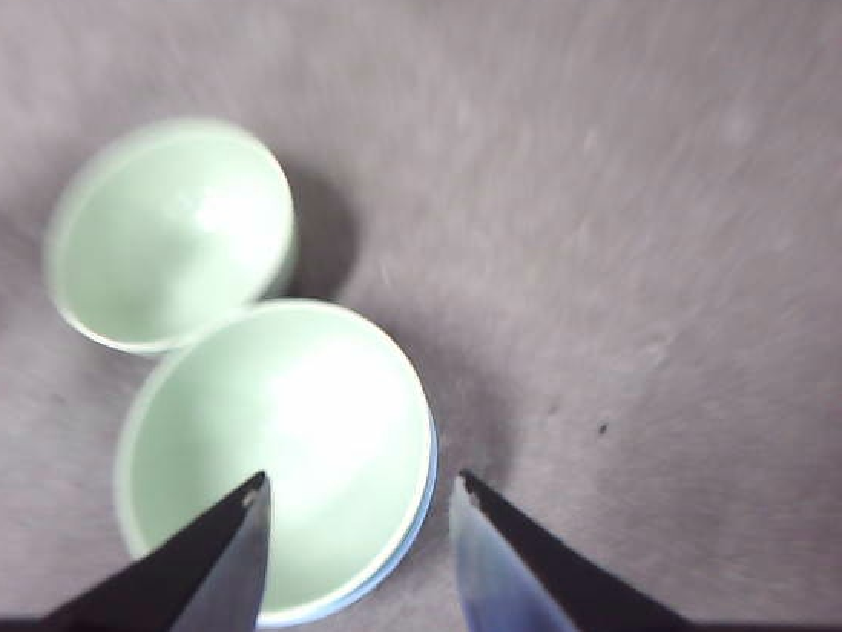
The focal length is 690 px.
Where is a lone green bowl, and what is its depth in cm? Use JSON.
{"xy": [167, 232], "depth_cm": 41.0}
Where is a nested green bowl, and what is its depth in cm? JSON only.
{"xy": [272, 450], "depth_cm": 35.1}
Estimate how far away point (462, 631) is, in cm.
30.5
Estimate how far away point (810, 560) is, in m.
0.283
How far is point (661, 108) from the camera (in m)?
0.380
